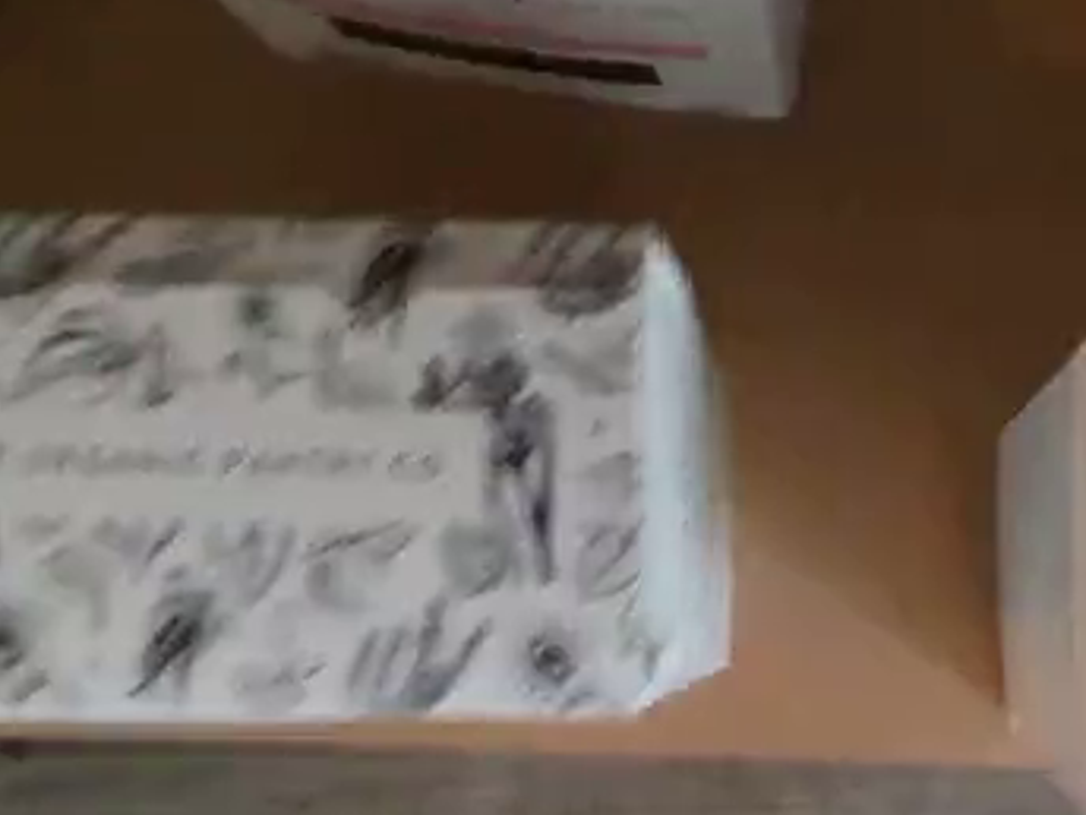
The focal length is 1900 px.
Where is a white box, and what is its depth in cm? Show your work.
Location: (127, 472)
Edges: (254, 222), (254, 724)
Span in pixels = 724 - 222 = 502 px
Real span ≈ 6.5 cm
Distance from the camera = focal length · real span / span in pixels = 1900 · 6.5 / 502 = 24.6 cm
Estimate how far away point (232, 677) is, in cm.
24.6
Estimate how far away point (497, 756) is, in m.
0.495
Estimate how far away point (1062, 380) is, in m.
0.269
